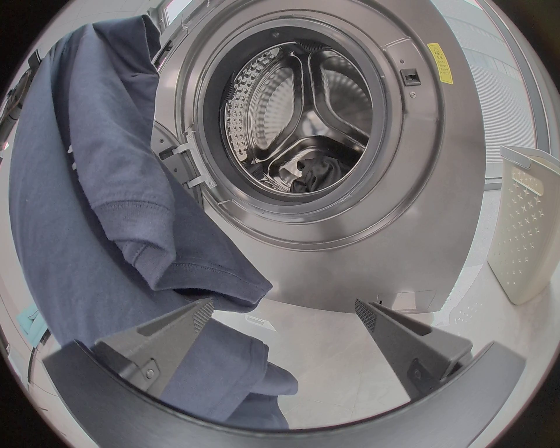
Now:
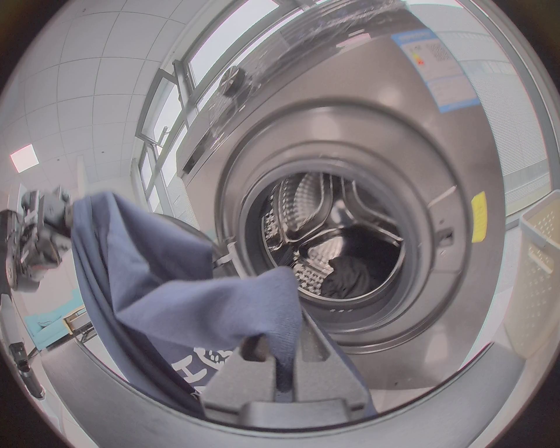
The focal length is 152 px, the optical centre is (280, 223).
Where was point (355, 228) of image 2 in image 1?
[327, 138]
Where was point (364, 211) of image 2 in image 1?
[336, 120]
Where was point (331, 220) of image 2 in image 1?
[302, 133]
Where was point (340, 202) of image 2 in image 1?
[312, 113]
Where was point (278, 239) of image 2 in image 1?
[247, 157]
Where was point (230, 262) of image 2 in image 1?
[188, 153]
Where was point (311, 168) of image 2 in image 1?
[271, 26]
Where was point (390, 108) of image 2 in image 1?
out of view
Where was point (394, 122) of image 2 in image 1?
out of view
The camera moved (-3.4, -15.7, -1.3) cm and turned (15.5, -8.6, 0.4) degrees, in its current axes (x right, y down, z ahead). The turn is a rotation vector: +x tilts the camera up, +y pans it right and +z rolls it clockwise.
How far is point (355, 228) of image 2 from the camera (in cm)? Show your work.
Match in image 1: (327, 138)
Lens distortion: too large to triangulate
Depth by eye ≈ 45.4 cm
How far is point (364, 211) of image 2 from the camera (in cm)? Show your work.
Match in image 1: (336, 120)
Lens distortion: too large to triangulate
Depth by eye ≈ 42.3 cm
